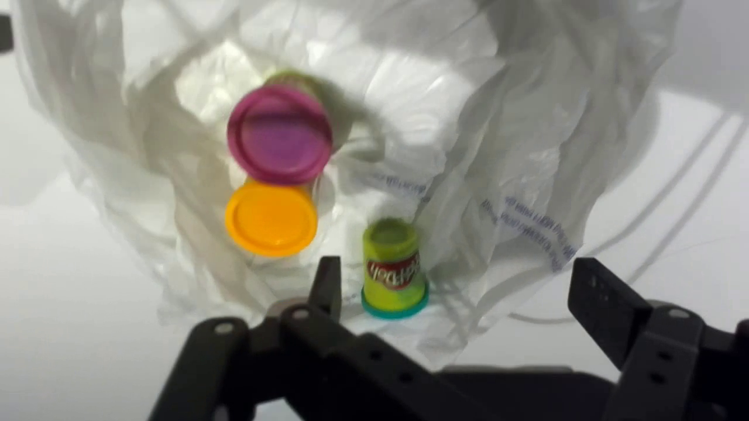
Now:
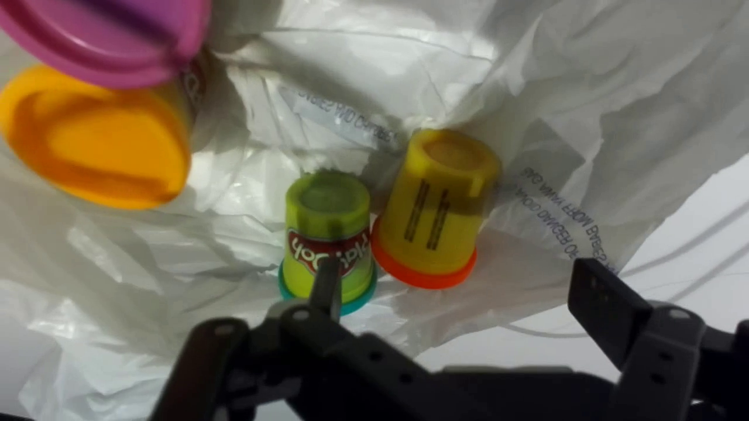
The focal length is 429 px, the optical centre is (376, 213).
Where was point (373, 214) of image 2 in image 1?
[419, 241]
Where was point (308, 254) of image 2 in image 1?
[382, 274]
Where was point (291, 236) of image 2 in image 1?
[369, 264]
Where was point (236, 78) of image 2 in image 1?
[328, 169]
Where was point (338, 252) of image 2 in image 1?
[400, 270]
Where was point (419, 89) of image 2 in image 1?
[436, 156]
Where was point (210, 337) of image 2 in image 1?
on the gripper
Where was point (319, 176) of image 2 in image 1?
[382, 222]
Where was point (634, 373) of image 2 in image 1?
on the gripper
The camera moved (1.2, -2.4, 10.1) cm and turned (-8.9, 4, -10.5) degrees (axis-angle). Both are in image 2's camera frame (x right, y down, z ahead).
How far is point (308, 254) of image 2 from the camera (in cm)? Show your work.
Same point in image 1: (382, 274)
Lens distortion: small
Without the rotation = (382, 274) rotated by (8.9, -4, 10.5) degrees = (347, 205)
Disparity in y = 205 − 254 = -49 px
Pixels from centre = 205 − 213 = -8 px
Depth = (focal length × move down − pixels from centre × move ahead) ÷ disparity = (429 × (-2.4) − (-8) × 10.1) ÷ (-49) = (-1029.6 − (-80.8)) ÷ (-49) = -948.8 ÷ (-49) = 19.4 cm
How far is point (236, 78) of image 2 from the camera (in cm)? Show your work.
Same point in image 1: (328, 169)
Lens distortion: small
Without the rotation = (328, 169) rotated by (8.9, -4, 10.5) degrees = (311, 88)
Disparity in x = 311 − 236 = 75 px
Pixels from centre = 311 − 376 = -65 px
Depth = (focal length × move right − pixels from centre × move ahead) ÷ disparity = (429 × 1.2 − (-65) × 10.1) ÷ 75 = (514.8 − (-656.5)) ÷ 75 = 1171.3 ÷ 75 = 15.6 cm
